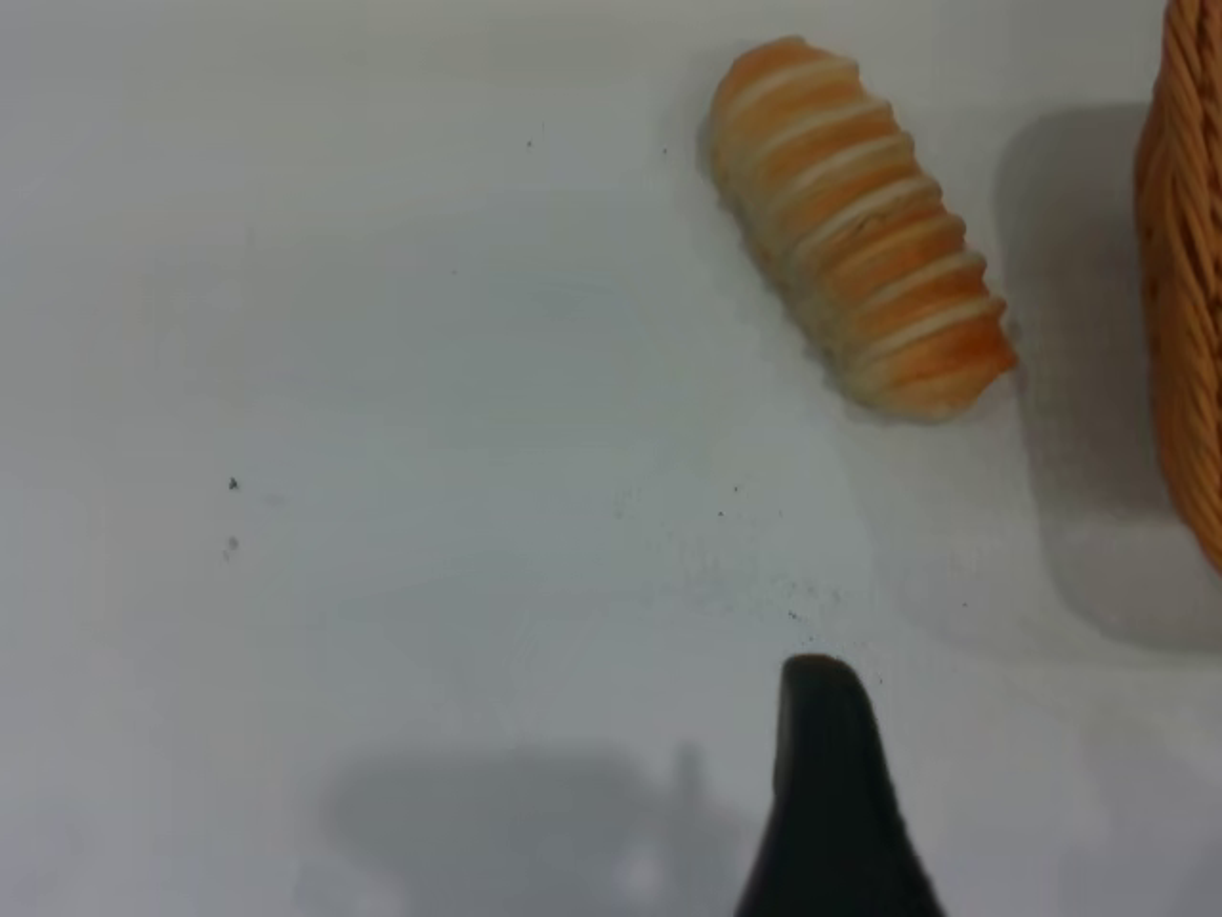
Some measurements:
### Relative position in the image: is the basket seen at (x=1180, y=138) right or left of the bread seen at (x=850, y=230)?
right

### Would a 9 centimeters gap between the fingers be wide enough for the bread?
yes

